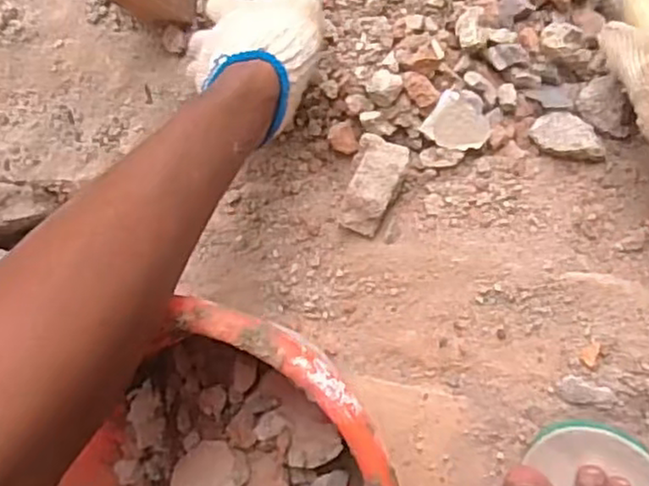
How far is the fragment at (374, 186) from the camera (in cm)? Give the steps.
Endpoints: (389, 142), (355, 233)
Real span ≈ 7.1 cm
Apparent span = √((389 − 355)² + (233 − 142)²) = 97 px
Focal length ≈ 680 px
Distance = focal length × real span / apparent span = 680 × 7.1 / 97 = 49.8 cm
